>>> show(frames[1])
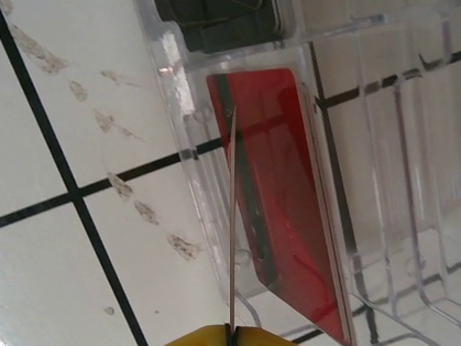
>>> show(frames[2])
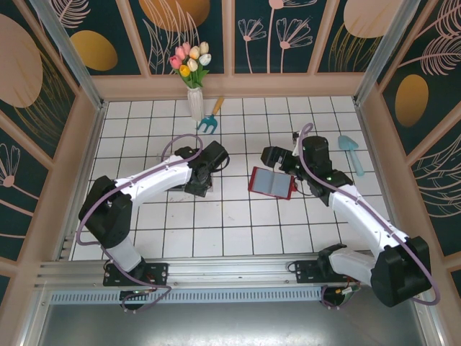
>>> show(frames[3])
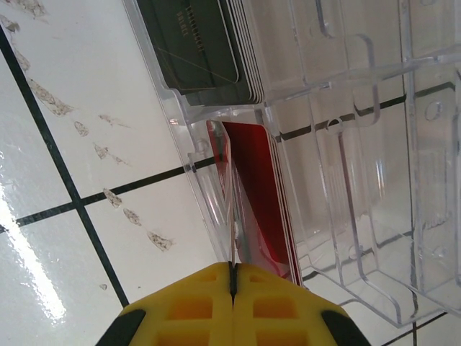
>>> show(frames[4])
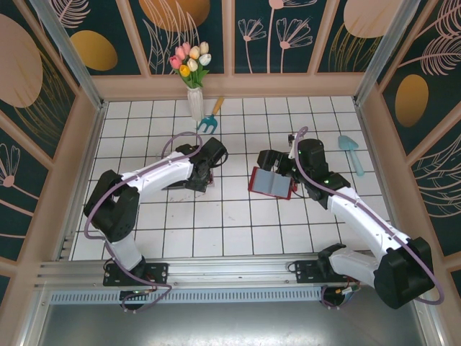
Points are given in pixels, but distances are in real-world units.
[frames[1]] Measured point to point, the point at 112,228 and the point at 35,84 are 5.7cm apart.
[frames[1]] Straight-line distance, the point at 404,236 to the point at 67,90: 15.5cm.
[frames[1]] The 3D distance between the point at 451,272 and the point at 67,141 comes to 18.6cm.
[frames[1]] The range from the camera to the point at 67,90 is 14.6cm.
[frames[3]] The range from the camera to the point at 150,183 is 14.5cm.
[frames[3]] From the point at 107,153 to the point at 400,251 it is 21.3cm.
